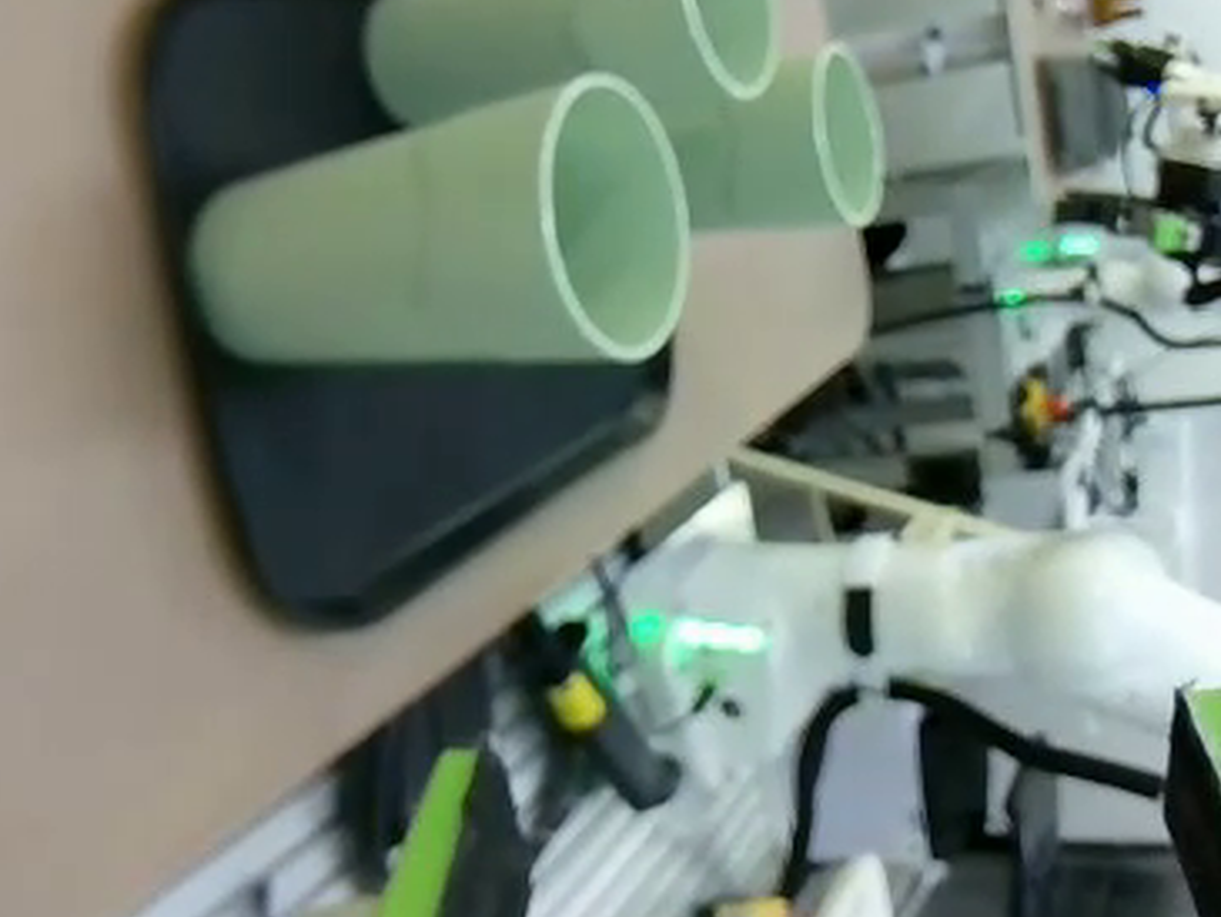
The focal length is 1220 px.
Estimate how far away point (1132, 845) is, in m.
2.946
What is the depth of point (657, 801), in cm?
85.9
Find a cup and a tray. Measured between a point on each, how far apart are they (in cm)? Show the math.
Cup: pixel (520, 225), depth: about 33.3 cm
Tray: pixel (379, 473), depth: about 48.6 cm
Difference in the image plane: about 12.9 cm
Depth difference = 48.6 - 33.3 = 15.3 cm
Total distance = sqrt(difference in the image plane^2 + depth difference^2) = sqrt(12.9^2 + 15.3^2) = 20.0 cm
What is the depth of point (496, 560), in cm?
55.3
